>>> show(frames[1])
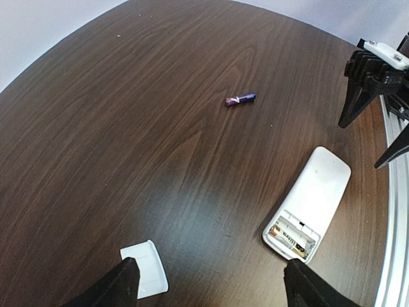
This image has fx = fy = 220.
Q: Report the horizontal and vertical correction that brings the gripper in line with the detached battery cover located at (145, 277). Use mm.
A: Left by 58 mm / down by 77 mm.
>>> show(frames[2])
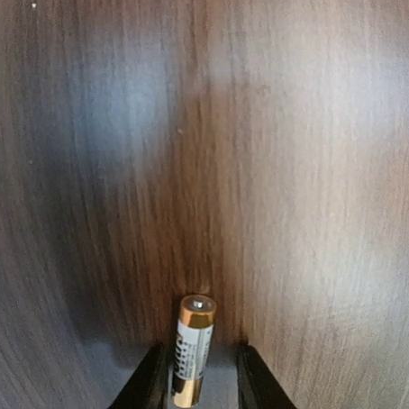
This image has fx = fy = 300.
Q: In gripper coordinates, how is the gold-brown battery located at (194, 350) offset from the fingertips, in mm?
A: Left by 3 mm / up by 12 mm / back by 5 mm.
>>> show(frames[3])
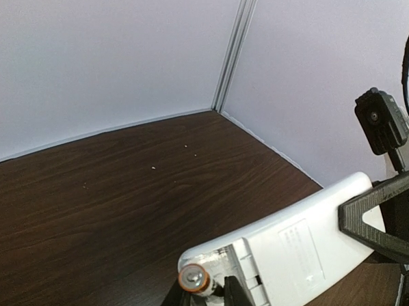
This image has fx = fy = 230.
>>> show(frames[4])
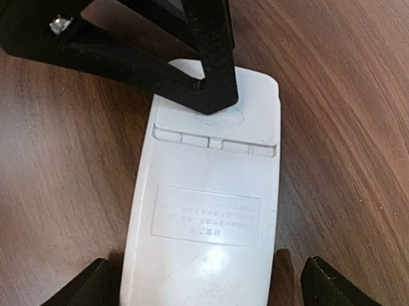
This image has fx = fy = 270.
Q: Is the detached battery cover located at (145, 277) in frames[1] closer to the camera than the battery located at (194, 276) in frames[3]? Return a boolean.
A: False
